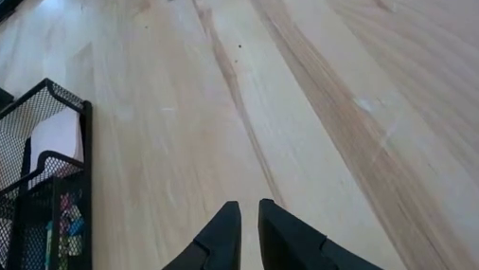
Question: How close are the fingertips to the organizer at pixel x=36, y=211, distance-wise? Answer in metres. A rough figure will do.
Answer: approximately 0.26 metres

